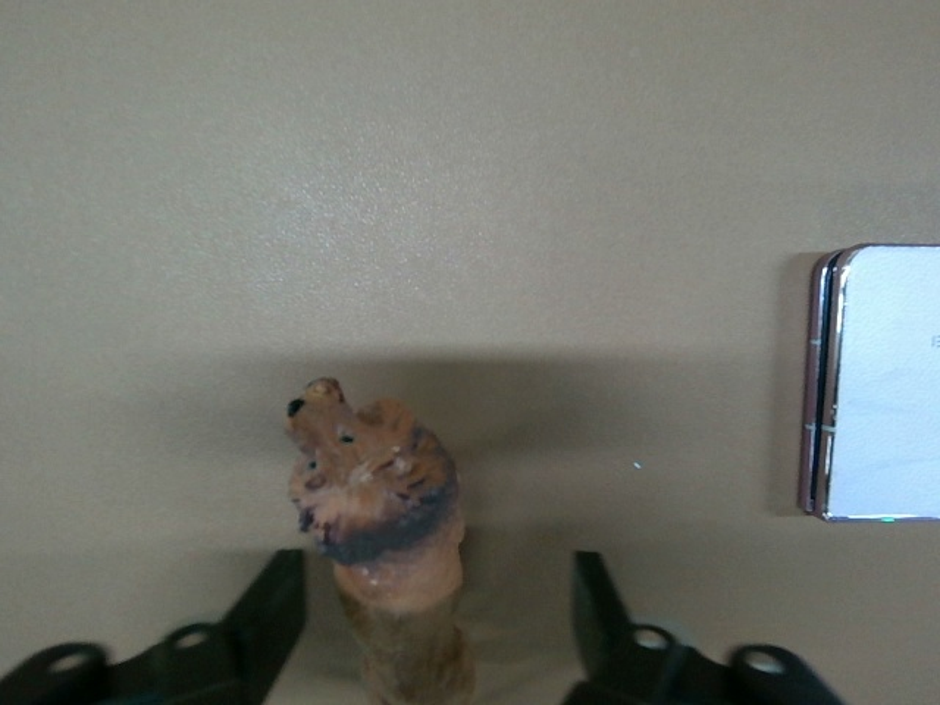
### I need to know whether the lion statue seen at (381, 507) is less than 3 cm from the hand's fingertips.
no

